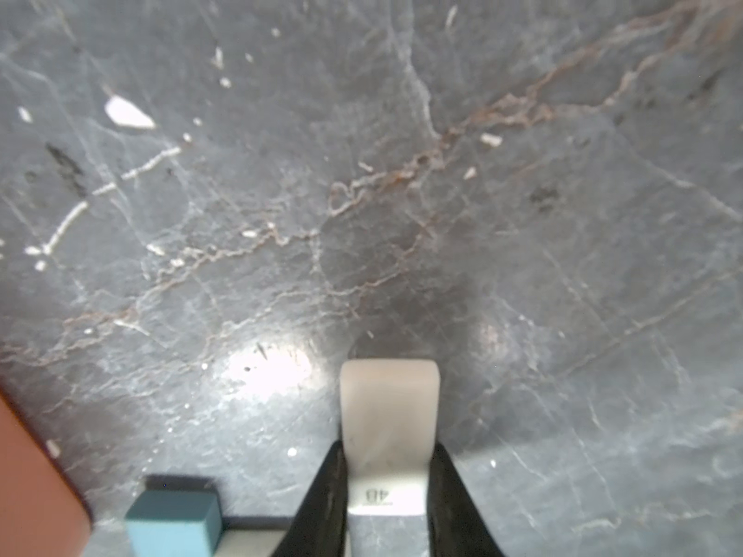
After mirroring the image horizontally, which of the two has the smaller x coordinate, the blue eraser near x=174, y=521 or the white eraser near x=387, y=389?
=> The white eraser.
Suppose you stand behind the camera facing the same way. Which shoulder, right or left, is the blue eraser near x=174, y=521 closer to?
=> Left.
